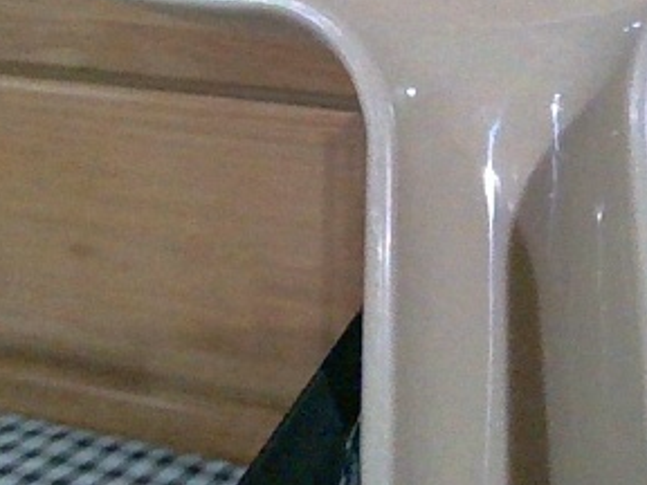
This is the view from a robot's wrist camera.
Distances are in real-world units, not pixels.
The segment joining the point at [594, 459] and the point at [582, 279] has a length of 16 mm.
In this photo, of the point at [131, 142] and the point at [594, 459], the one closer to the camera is the point at [594, 459].
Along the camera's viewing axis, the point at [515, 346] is 91 mm out.
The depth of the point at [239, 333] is 619 mm.
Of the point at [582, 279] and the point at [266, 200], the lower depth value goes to the point at [582, 279].
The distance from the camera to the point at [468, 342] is 88 mm.
